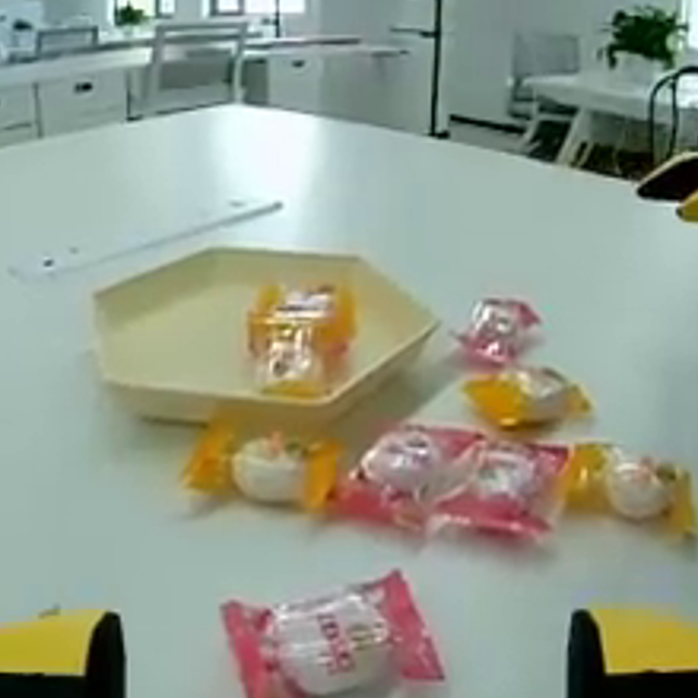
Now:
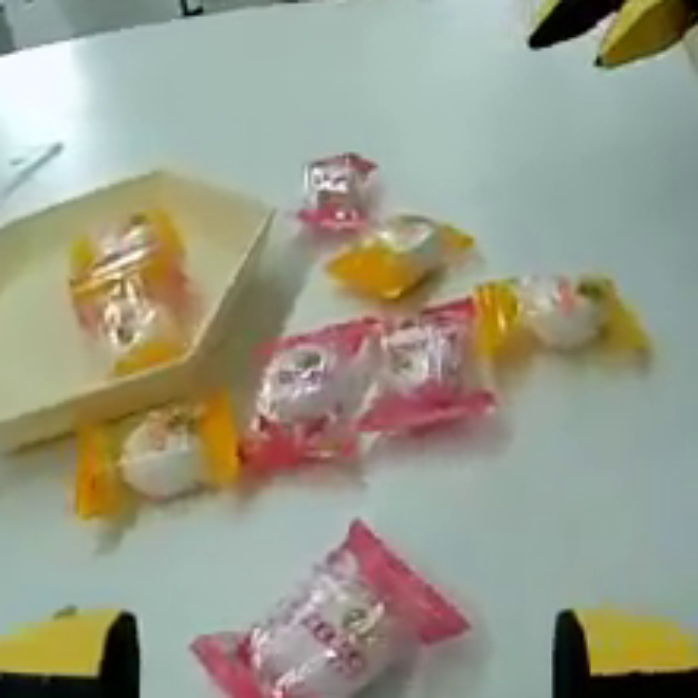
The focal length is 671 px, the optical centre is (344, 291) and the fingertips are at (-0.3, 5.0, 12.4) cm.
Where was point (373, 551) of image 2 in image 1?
[401, 596]
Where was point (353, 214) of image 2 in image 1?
[504, 351]
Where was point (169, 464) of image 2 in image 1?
[274, 474]
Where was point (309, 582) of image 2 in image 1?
[339, 594]
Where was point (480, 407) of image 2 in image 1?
[535, 531]
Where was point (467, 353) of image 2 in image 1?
[547, 488]
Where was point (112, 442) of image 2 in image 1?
[234, 440]
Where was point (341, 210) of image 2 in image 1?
[495, 345]
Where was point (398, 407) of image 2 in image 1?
[472, 506]
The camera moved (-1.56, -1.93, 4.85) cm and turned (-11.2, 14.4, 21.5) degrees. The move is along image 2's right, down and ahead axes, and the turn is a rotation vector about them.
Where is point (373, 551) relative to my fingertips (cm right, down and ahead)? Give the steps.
Match in image 1: (401, 596)
Lens distortion: large, but it has little effect on this depth
Without the rotation = (401, 596) rotated by (11.2, -14.4, -21.5) degrees = (314, 441)
Shift in y = 441 - 551 = -110 px
Pixels from centre = 441 - 291 = 150 px
Depth = (focal length * move down - pixels from centre * move ahead) / shift = (671 * (-1.93) - 150 * 4.85) / (-110) = (-1295.03 - 727.5) / (-110) = -2022.53 / (-110) = 18.4 cm
Right of the camera: about 0.8 cm
Down from the camera: about 7.6 cm
Offset = (right, down, depth) - fingertips = (0.8, 7.6, 18.4) - (-0.3, 5.0, 12.4) = (1.1, 2.6, 6.0) cm
If I closed now, would that point be between the fingertips? no
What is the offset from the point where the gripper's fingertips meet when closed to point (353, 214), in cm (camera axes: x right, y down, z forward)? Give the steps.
Match in image 1: (504, 351)
Lens distortion: too large to triangulate
Depth: about 37.1 cm
Right of the camera = (x - centre x) * depth / focal length = (353 - 344) * 37.1 / 671 = 0.5 cm
Down from the camera = (y - centre y) * depth / focal length = (214 - 291) * 37.1 / 671 = -4.3 cm
Offset = (right, down, depth) - fingertips = (0.5, -4.3, 37.1) - (-0.3, 5.0, 12.4) = (0.8, -9.3, 24.7) cm
If I closed now, would that point be between the fingertips? no
